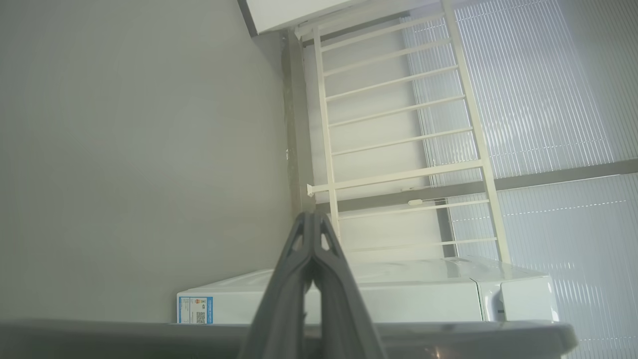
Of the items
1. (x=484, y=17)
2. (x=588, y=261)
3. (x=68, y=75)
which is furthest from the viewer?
(x=484, y=17)

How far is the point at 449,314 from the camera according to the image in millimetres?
424

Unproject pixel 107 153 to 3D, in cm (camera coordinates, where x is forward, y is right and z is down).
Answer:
(51.2, -46.7, -8.3)

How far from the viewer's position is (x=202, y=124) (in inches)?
32.03

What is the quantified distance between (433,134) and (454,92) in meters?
0.255

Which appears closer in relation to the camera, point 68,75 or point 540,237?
point 68,75

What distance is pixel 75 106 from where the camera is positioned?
0.463 meters

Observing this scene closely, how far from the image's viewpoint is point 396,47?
137.1cm

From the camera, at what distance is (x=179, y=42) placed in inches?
29.91

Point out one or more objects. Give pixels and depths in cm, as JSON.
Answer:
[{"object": "machine", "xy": [399, 293], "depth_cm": 45.1}, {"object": "white railing", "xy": [399, 124], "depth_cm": 129.3}]

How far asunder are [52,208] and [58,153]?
0.105m

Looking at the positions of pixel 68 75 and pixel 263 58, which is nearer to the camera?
pixel 68 75

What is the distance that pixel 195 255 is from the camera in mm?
702

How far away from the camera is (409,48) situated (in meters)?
1.348

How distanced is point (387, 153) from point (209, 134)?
874mm

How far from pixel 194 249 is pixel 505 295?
29.47 inches

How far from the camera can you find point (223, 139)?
90.7 centimetres

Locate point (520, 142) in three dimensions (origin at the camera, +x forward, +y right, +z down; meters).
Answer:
(1.207, 1.023, -0.251)
